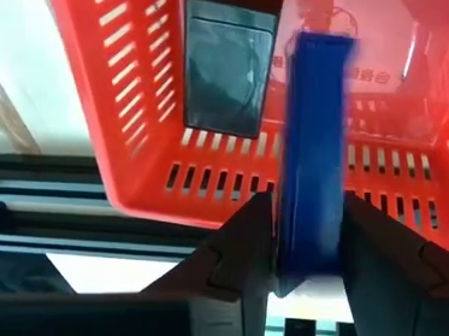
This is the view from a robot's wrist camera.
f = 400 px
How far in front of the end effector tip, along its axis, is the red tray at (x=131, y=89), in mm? 45 mm
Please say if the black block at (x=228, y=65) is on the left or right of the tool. left
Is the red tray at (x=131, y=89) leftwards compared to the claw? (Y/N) Y
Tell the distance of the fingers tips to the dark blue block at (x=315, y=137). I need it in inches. 1.1 in
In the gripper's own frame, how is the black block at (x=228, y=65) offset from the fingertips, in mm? left 29 mm, then up 32 mm, then forward 57 mm
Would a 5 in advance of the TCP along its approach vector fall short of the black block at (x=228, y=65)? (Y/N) N
